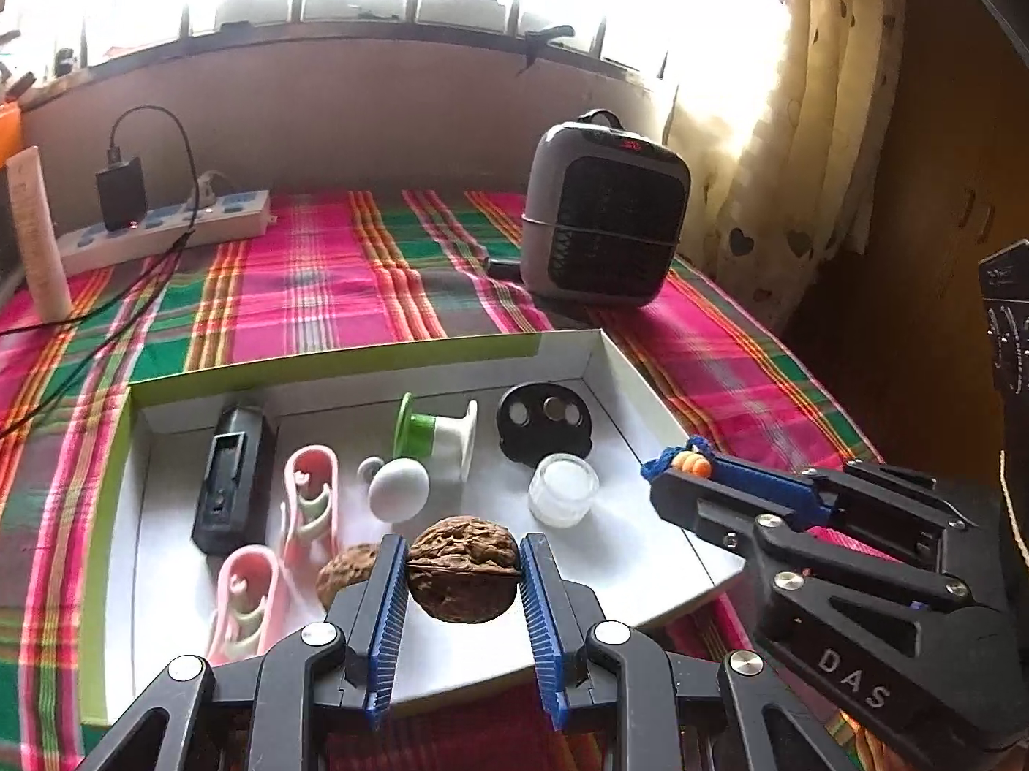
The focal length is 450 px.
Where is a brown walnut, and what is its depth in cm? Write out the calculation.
Pixel: (464, 568)
Edge pixels: (407, 570), (519, 570)
Apparent size = 519 - 407 = 112 px
True size ~ 2.8 cm
Distance from the camera = focal length * true size / apparent size = 450 * 2.8 / 112 = 11.2 cm
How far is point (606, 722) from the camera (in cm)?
6.4
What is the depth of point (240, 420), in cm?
17.2
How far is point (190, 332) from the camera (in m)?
0.244
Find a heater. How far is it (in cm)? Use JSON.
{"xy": [606, 229], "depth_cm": 27.1}
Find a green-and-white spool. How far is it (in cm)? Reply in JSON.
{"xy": [438, 437], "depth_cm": 17.8}
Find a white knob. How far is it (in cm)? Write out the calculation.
Pixel: (398, 490)
Edge pixels: (368, 501), (428, 480)
Apparent size = sqrt((428 - 368)**2 + (501 - 480)**2) = 64 px
True size ~ 2.4 cm
Distance from the camera = focal length * true size / apparent size = 450 * 2.4 / 64 = 16.9 cm
